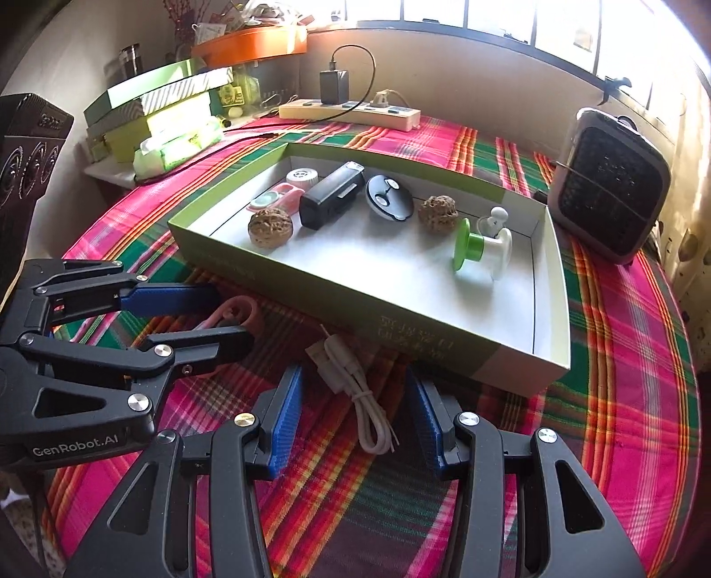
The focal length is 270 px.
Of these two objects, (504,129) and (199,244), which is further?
(504,129)

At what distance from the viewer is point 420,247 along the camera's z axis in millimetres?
180

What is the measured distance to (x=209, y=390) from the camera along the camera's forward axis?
0.390 ft

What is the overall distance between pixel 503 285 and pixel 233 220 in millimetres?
206

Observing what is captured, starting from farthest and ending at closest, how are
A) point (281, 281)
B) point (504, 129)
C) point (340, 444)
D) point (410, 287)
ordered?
point (504, 129) > point (410, 287) > point (281, 281) > point (340, 444)

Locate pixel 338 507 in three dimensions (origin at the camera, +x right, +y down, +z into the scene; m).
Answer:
(-0.006, 0.085, 0.088)

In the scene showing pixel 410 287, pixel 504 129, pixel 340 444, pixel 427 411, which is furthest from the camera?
pixel 504 129

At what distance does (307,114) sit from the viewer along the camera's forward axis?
1.310 ft

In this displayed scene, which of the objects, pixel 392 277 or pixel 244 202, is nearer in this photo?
pixel 392 277

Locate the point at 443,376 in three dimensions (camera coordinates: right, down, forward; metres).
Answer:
(0.044, 0.038, 0.124)

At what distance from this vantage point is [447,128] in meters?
0.39

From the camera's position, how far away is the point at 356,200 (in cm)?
21.5

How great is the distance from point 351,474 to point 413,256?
0.435 ft

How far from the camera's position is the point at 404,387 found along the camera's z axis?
121 mm

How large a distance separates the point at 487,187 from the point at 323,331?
0.535 feet

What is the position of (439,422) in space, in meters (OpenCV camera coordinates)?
(0.026, 0.038, 0.075)

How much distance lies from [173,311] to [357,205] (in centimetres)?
15.6

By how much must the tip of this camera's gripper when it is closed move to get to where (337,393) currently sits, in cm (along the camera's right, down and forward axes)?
(-0.9, 0.7, -1.0)

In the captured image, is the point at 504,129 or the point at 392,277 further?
the point at 504,129

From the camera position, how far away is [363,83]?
0.48 m

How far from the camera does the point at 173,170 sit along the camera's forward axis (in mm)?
295

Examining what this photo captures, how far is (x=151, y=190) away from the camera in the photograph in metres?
0.27

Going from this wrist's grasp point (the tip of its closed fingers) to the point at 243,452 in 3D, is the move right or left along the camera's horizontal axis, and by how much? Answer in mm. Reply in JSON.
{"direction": "left", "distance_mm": 32}

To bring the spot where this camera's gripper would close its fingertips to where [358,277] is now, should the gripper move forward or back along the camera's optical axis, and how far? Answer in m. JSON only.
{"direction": "forward", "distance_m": 0.033}

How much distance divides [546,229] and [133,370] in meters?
0.24

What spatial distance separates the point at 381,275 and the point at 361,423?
8.8cm

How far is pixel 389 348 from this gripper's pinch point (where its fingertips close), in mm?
21
